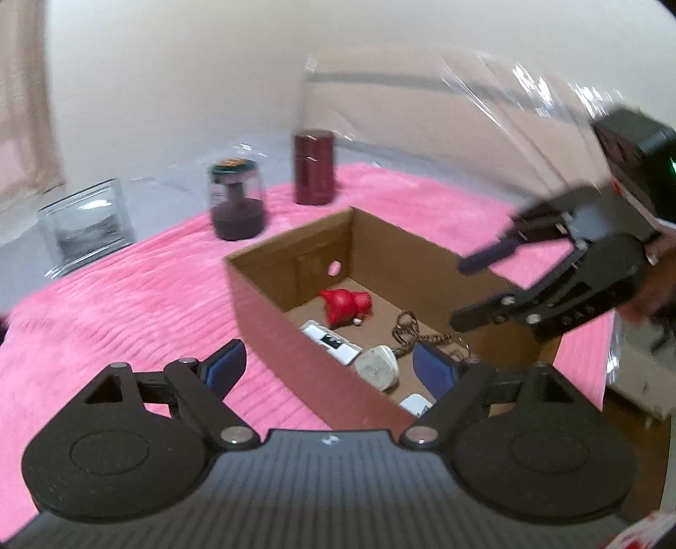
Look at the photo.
pixel of the small whitish case - (377, 368)
blanket (x, y) - (126, 304)
distance camera to the surface at (426, 54) - 100.9 centimetres.
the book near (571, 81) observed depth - No book in view.
sensor-to-dark red canister distance - 75.3 centimetres.
